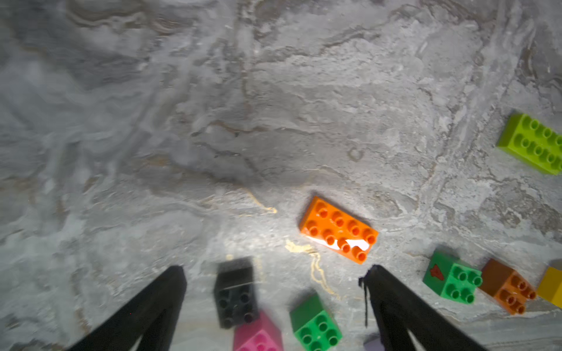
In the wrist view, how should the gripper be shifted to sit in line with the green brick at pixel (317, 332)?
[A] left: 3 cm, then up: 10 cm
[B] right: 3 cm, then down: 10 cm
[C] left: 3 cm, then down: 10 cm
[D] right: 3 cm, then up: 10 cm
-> B
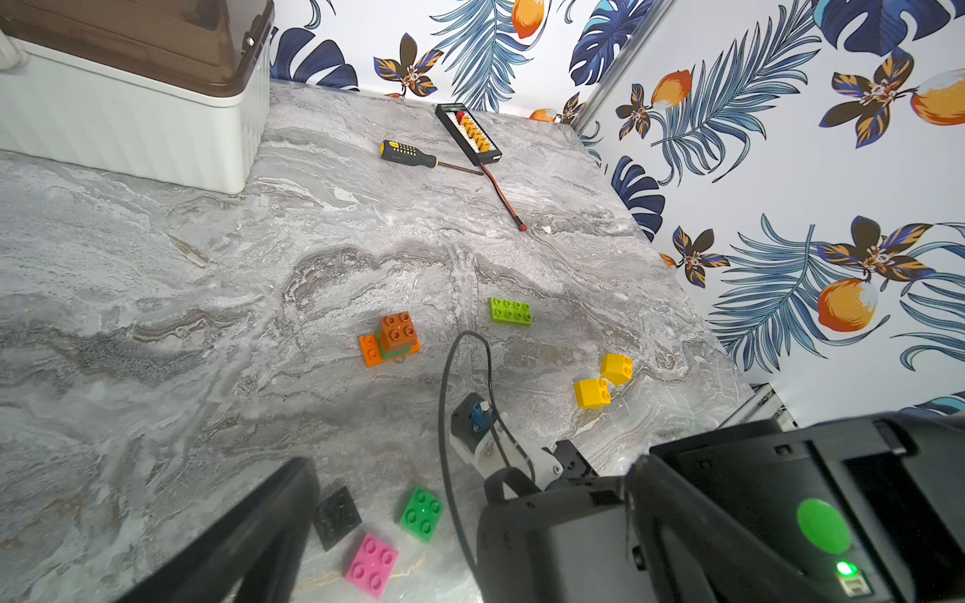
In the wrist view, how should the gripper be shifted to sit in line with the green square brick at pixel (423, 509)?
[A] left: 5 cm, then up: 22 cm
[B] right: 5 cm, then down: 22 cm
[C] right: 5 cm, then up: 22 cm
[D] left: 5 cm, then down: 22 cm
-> D
